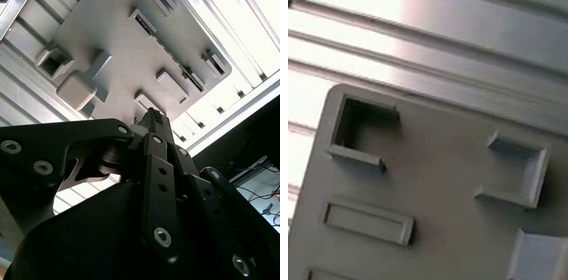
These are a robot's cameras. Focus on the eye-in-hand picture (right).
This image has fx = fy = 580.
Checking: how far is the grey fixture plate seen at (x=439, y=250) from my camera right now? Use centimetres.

36.0 cm

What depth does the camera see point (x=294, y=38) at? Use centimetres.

38.4 cm

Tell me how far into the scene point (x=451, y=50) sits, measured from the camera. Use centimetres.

38.4 cm

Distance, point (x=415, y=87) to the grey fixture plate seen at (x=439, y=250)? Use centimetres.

10.6 cm

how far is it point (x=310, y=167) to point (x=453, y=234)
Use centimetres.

10.1 cm

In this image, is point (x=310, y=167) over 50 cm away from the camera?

no

